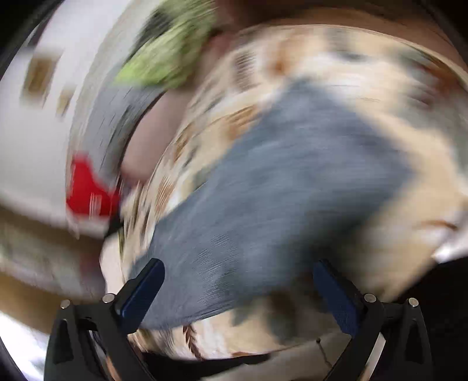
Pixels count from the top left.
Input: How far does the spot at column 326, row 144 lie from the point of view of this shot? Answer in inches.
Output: It's about 5.4 inches away.
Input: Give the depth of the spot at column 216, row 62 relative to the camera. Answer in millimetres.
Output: 489 millimetres.
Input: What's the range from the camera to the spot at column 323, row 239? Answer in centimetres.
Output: It's about 12.5 centimetres away.
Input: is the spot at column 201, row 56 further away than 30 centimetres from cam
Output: Yes.
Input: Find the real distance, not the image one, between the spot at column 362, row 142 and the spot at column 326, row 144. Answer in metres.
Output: I get 0.034 metres.
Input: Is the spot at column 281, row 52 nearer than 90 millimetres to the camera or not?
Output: No.
